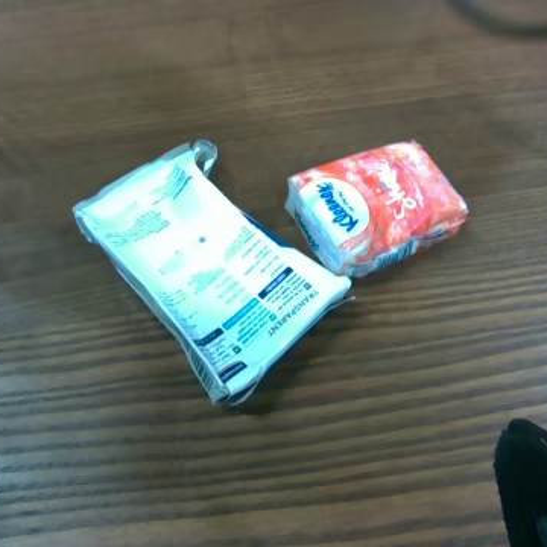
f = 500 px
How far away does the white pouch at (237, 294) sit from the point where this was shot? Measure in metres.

Estimated at 0.212m.

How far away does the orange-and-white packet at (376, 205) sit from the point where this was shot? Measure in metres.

Estimated at 0.228m.

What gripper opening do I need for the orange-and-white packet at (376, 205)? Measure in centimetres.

Something like 7.3cm.

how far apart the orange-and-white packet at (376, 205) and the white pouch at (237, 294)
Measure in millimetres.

The distance is about 77mm.

